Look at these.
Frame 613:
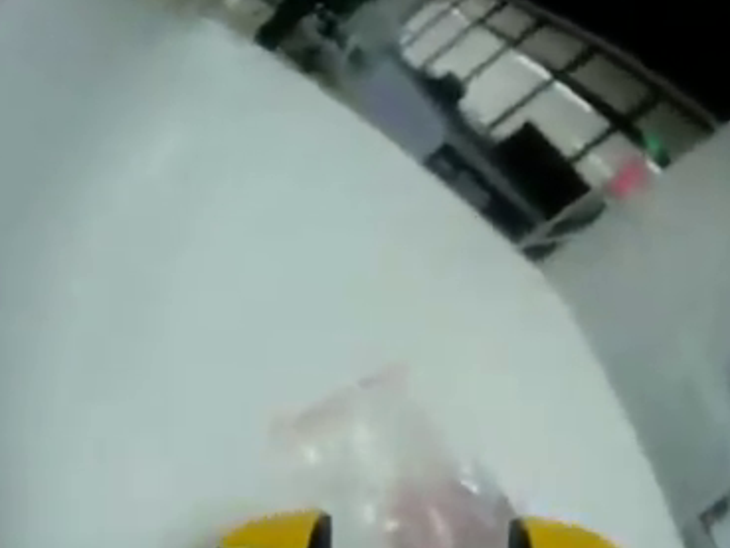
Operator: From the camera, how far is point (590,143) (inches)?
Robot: around 124.9 in
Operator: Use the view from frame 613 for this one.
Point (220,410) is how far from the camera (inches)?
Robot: around 4.9 in
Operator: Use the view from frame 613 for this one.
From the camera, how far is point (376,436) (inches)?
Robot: around 6.7 in
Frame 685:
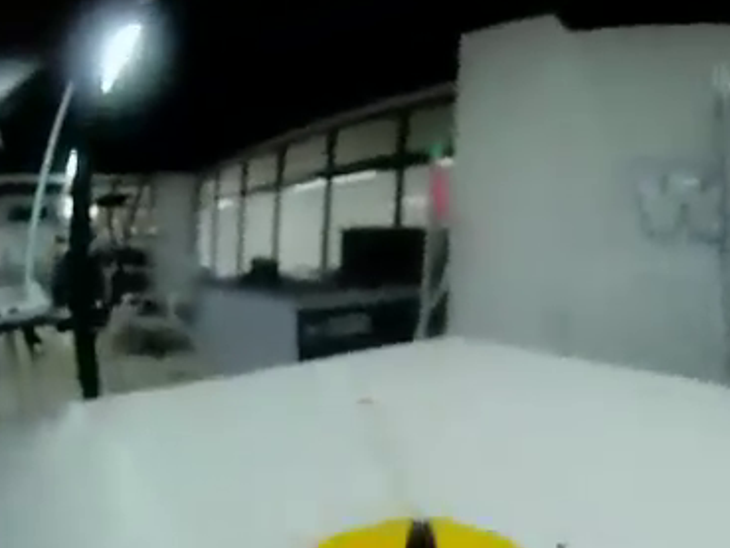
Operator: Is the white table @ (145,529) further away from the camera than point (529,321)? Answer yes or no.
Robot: no
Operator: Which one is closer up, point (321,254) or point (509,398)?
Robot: point (509,398)
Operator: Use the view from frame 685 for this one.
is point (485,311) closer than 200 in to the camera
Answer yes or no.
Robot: yes
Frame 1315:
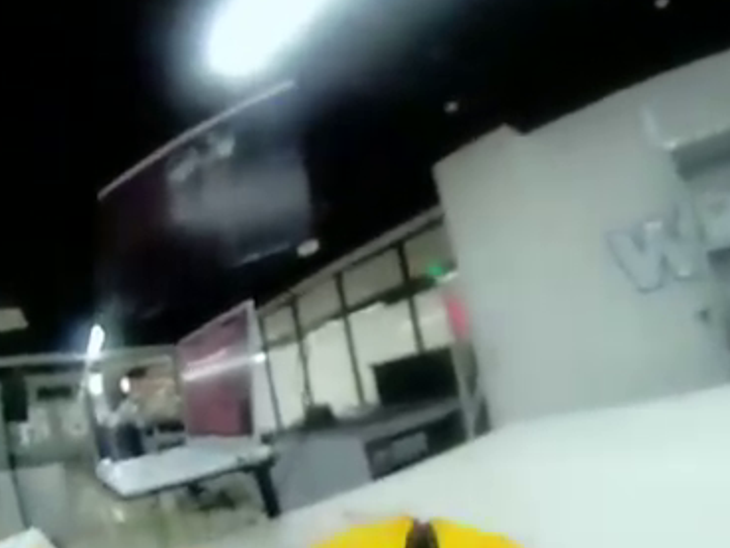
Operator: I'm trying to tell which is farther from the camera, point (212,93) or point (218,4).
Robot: point (212,93)
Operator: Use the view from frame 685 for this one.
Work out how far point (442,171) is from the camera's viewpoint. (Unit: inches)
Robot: around 109.6 in
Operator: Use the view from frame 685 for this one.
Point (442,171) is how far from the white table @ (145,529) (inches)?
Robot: around 109.8 in
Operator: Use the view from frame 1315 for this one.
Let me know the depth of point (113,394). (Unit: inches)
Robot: around 168.5 in
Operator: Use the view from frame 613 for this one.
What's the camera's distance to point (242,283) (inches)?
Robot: around 6.8 in
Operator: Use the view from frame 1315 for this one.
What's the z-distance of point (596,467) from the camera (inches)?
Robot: around 21.1 in
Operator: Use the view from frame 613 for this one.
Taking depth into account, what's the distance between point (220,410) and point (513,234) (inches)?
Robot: around 100.1 in
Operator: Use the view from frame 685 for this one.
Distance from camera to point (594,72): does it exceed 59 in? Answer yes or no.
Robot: yes
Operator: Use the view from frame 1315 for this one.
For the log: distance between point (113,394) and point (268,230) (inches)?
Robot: around 190.4 in
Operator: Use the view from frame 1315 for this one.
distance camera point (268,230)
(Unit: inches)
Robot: around 27.4 in
